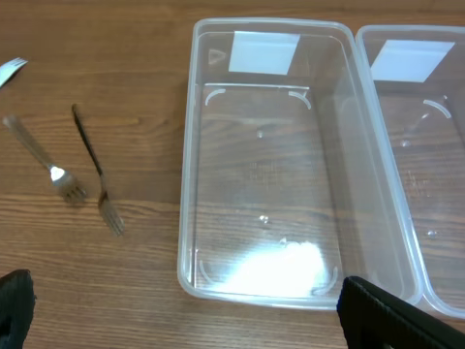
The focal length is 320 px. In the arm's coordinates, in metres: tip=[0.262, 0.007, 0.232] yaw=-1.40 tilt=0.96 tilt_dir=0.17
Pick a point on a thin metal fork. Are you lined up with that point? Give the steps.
Thin metal fork: pixel (114, 222)
Spot straight below the gripper: (185, 328)
Error right in the image ≈ -0.082 m
Error up in the image ≈ 0.108 m
Image right, in the arm's axes = (cos(yaw), sin(yaw)) = (cos(-1.40), sin(-1.40)) = (0.170, -0.985)
Image up, in the arm's axes = (-sin(yaw), cos(yaw)) = (0.985, 0.170)
Move = error right × image right + error up × image up = -0.082 × (0.170, -0.985) + 0.108 × (0.985, 0.170) = (0.092, 0.099) m
New position = tip + move = (0.262, 0.007) + (0.092, 0.099) = (0.354, 0.106) m
Length of the move = √(0.092² + 0.099²) = 0.135 m
Lined up (within 0.02 m)? 0.135 ≥ 0.02, so no
